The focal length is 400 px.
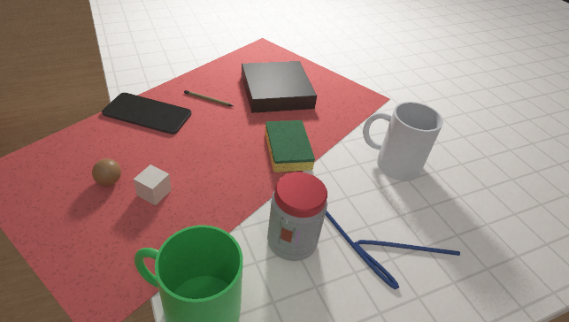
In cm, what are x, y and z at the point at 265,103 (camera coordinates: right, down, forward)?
(-3.6, -10.8, 73.8)

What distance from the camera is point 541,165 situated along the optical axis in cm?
72.1

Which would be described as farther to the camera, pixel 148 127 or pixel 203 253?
pixel 148 127

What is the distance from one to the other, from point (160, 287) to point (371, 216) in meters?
0.328

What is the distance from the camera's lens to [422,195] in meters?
0.640

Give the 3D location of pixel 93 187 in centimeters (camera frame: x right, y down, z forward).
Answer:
(-28.1, 3.9, 58.2)

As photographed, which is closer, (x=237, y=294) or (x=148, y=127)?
(x=237, y=294)

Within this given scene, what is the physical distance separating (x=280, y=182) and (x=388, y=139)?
0.764 ft

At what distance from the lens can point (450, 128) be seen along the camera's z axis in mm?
775

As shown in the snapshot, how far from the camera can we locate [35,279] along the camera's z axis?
4.604 feet

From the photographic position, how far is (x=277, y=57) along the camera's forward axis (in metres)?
0.906

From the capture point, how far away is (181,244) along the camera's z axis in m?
0.438

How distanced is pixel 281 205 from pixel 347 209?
168 millimetres

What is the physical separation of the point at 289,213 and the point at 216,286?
0.422 feet

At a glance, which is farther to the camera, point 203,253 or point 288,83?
point 288,83

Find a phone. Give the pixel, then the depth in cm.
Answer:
[147, 112], 70.7 cm

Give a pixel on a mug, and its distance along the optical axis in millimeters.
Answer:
(197,276), 496 millimeters

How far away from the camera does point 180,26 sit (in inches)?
38.57

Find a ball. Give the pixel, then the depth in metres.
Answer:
[106,172], 0.562 metres

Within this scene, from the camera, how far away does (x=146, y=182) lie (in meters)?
0.554

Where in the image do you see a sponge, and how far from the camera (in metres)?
[288, 146], 0.652 metres
